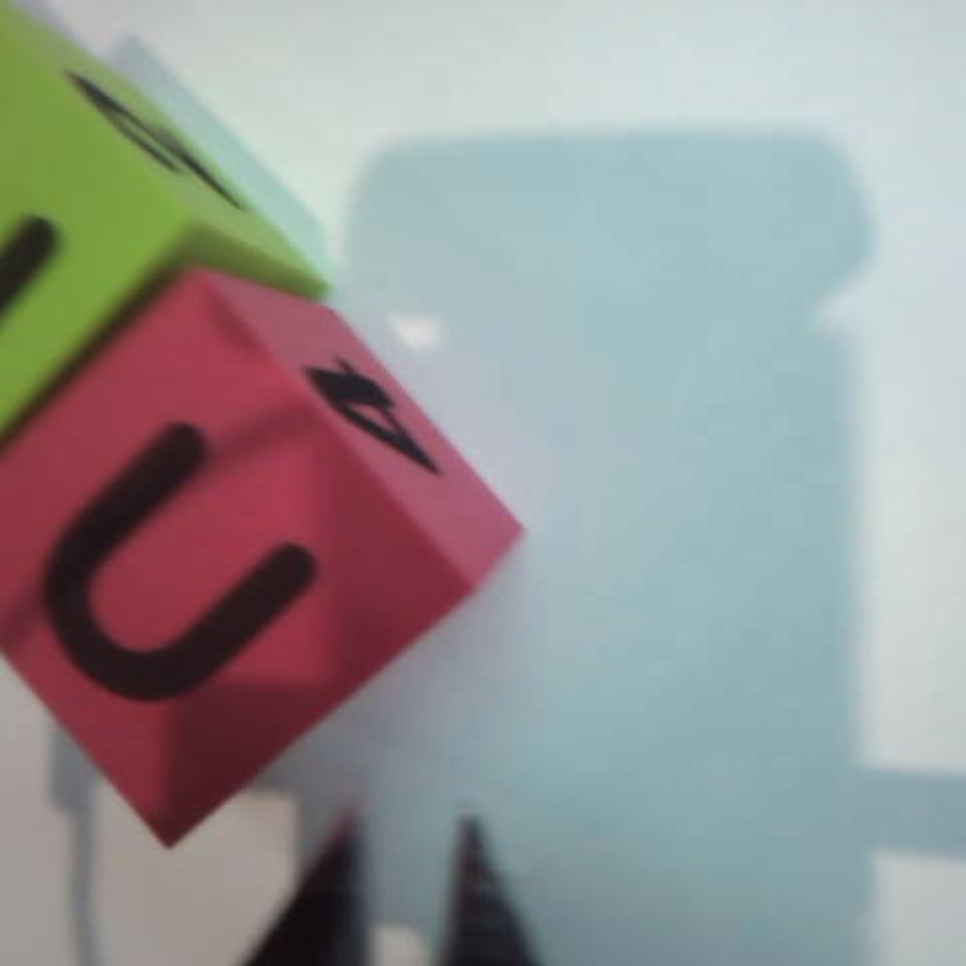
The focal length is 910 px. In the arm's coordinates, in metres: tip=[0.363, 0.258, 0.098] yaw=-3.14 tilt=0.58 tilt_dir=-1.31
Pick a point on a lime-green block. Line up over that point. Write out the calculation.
Lime-green block: pixel (25, 196)
Spot straight below the gripper: (504, 704)
Gap right in the picture ≈ -0.052 m
Gap up in the picture ≈ 0.071 m
Picture right, in the arm's axes = (cos(yaw), sin(yaw)) = (cos(-3.14), sin(-3.14)) = (-1.000, -0.002)
Picture up, in the arm's axes = (-sin(yaw), cos(yaw)) = (0.002, -1.000)
Move = gap right × picture right + gap up × picture up = -0.052 × (-1.000, -0.002) + 0.071 × (0.002, -1.000) = (0.052, -0.071) m
Target = tip + move = (0.363, 0.258) + (0.052, -0.071) = (0.415, 0.187) m
Length of the move = √(0.052² + (-0.071)²) = 0.088 m
Lined up to begin with (within 0.02 m)? 0.088 ≥ 0.02, so no
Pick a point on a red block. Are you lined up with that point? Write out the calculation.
Red block: pixel (230, 522)
Spot straight below the gripper: (504, 704)
Gap right in the picture ≈ -0.024 m
Gap up in the picture ≈ 0.032 m
Picture right, in the arm's axes = (cos(yaw), sin(yaw)) = (cos(-3.14), sin(-3.14)) = (-1.000, -0.002)
Picture up, in the arm's axes = (-sin(yaw), cos(yaw)) = (0.002, -1.000)
Move = gap right × picture right + gap up × picture up = -0.024 × (-1.000, -0.002) + 0.032 × (0.002, -1.000) = (0.024, -0.032) m
Target = tip + move = (0.363, 0.258) + (0.024, -0.032) = (0.387, 0.226) m
Length of the move = √(0.024² + (-0.032)²) = 0.040 m
Lined up (within 0.02 m)? 0.040 ≥ 0.02, so no
